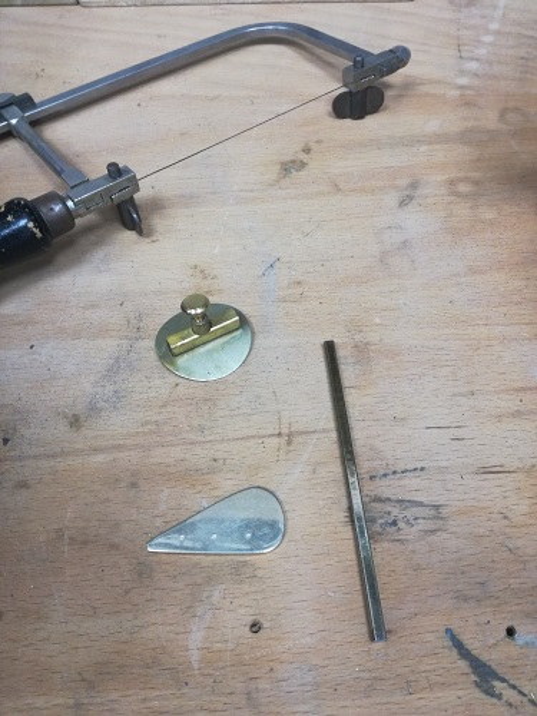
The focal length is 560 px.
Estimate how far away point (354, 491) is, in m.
0.178
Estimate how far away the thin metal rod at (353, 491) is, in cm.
18.0
